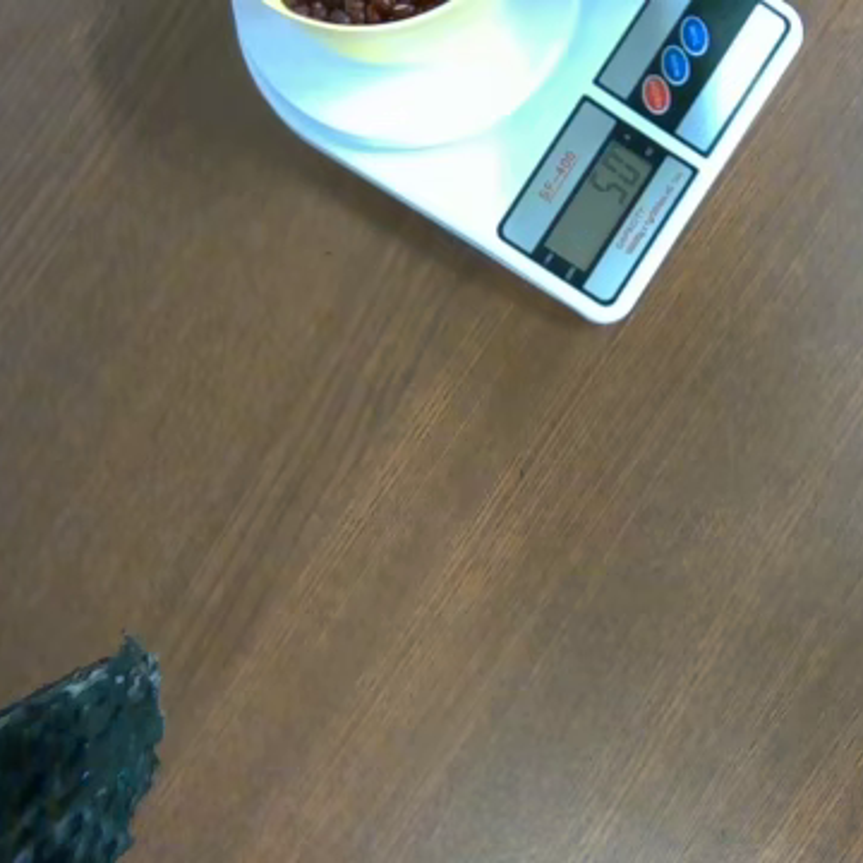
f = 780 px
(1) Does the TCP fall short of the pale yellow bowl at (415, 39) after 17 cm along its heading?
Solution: yes
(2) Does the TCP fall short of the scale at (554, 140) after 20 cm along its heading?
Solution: yes
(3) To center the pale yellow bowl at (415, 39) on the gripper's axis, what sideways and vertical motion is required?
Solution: left by 1.5 in / up by 3.0 in
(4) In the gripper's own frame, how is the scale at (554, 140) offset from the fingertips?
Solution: right by 0.4 in / up by 1.6 in / forward by 10.3 in
